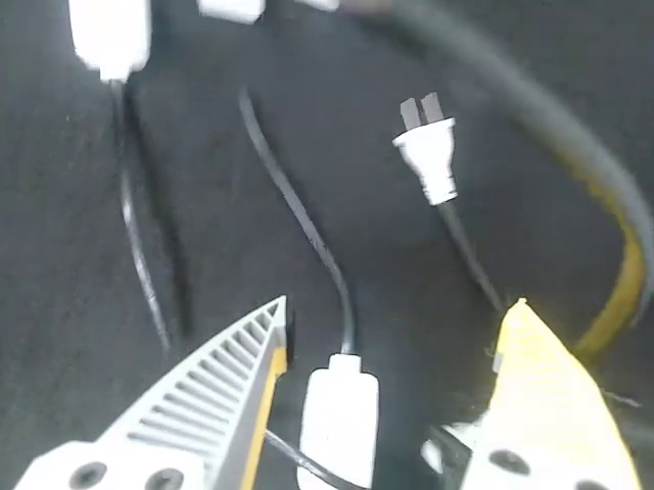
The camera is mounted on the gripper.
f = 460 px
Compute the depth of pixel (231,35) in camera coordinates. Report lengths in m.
0.232 meters.
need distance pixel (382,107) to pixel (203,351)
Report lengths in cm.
17.6 centimeters.
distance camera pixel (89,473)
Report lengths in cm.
7.1 centimeters.
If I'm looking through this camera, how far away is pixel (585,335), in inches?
9.3 inches.
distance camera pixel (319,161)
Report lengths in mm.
231 millimeters.
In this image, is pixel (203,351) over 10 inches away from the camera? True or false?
False.
